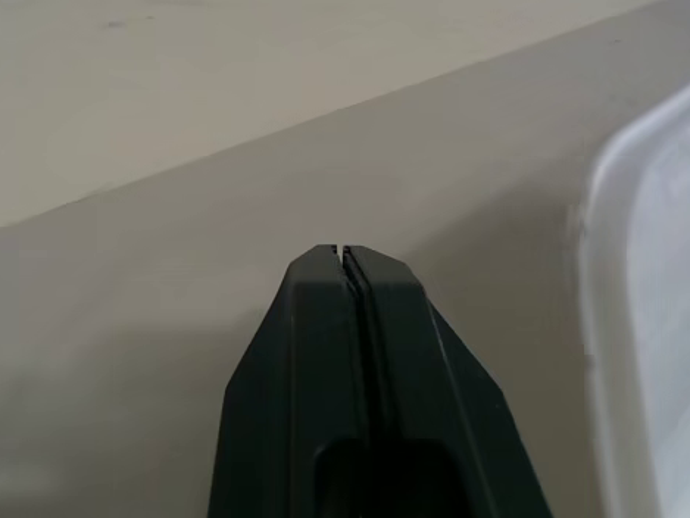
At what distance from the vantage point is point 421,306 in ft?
0.238

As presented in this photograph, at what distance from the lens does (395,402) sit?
0.204ft

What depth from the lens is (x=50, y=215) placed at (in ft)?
0.570

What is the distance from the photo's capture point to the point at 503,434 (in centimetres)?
6.2

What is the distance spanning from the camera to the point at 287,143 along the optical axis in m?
0.220

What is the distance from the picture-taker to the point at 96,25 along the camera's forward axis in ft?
0.910

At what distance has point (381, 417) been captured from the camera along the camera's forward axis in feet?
0.205

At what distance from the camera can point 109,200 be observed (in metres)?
0.183

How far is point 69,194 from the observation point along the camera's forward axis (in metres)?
0.182
